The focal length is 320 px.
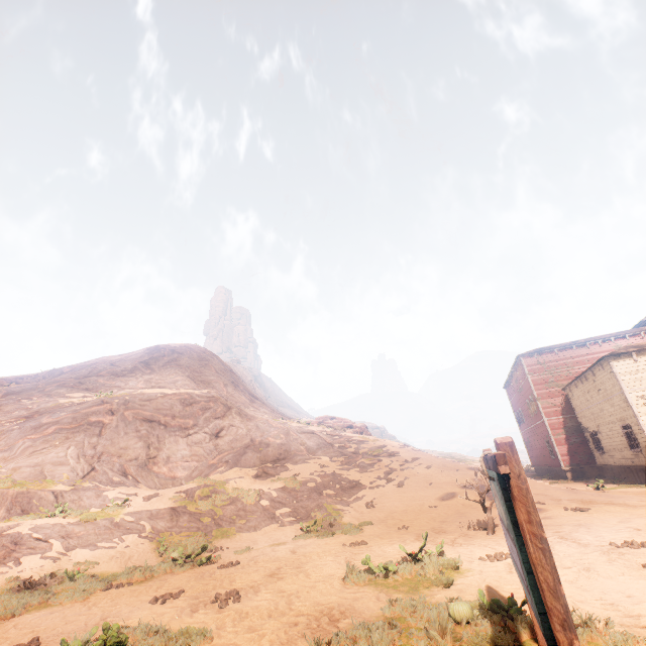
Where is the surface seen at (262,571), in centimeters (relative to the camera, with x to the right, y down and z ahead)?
(-165, 685, 889)

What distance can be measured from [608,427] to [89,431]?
34.5m

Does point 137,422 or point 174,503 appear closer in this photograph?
point 174,503

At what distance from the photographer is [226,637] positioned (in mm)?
5223

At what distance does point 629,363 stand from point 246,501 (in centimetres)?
2309

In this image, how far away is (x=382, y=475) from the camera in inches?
810

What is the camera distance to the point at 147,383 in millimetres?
36031

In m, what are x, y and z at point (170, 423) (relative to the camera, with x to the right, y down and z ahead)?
(-11.46, 7.53, 24.20)

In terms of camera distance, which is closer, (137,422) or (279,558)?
(279,558)

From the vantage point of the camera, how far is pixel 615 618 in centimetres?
448

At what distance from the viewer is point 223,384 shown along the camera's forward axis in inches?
1604

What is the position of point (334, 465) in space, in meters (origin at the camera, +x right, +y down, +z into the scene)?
(0.80, 9.84, 22.25)

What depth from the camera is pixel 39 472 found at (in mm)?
16922

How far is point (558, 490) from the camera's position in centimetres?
1594

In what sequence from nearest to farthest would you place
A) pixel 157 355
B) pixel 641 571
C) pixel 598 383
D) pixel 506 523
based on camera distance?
pixel 506 523
pixel 641 571
pixel 598 383
pixel 157 355

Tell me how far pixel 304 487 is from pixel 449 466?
9.83m

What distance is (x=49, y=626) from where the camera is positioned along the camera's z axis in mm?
6605

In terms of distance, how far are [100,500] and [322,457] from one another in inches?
530

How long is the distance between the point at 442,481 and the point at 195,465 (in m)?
16.2

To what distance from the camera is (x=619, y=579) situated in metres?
5.75

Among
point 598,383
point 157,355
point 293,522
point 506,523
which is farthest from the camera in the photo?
point 157,355

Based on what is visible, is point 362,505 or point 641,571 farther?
point 362,505

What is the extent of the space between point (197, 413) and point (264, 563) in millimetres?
18202
